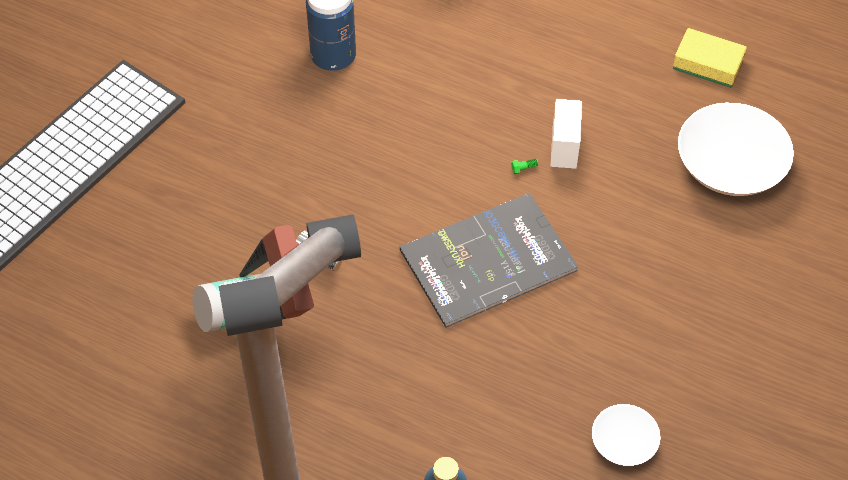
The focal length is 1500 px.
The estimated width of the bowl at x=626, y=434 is 0.1 m.
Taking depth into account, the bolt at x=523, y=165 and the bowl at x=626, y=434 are 0.5 m apart.
